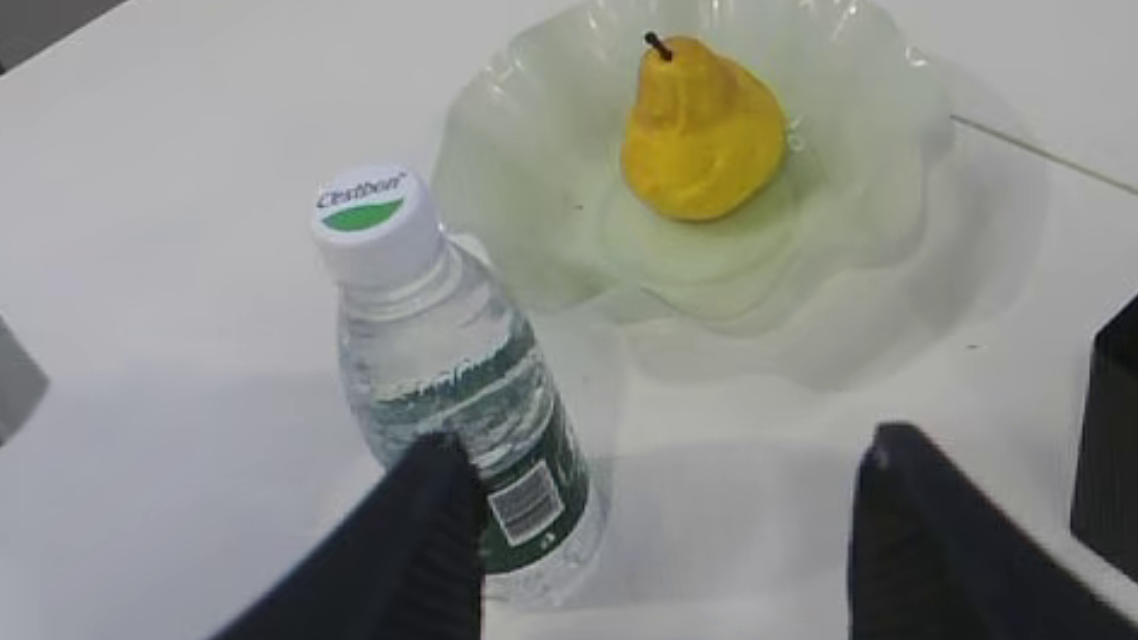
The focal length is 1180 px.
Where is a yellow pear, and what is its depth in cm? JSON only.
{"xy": [704, 126], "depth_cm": 49.2}
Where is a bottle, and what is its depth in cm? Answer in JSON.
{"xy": [436, 348], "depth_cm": 33.3}
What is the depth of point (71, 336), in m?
0.560
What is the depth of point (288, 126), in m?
0.645
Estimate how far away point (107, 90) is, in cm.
70.4
